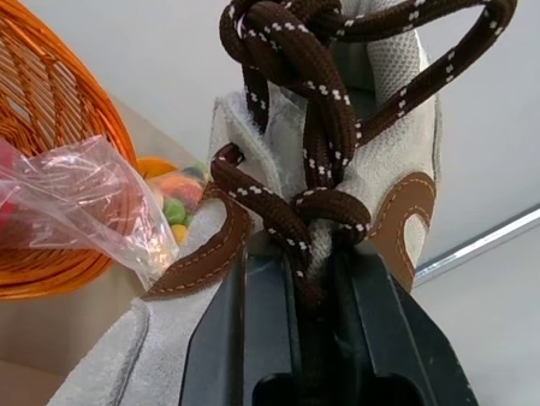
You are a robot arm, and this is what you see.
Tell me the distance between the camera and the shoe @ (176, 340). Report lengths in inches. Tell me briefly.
3.6 inches or so.
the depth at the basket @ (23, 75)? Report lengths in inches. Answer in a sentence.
That's 13.5 inches.
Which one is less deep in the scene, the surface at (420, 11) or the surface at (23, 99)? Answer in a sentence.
I'd say the surface at (420, 11).
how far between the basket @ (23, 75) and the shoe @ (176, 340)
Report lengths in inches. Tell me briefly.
approx 12.7 inches
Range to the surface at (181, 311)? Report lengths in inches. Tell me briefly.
Somewhere near 3.9 inches.
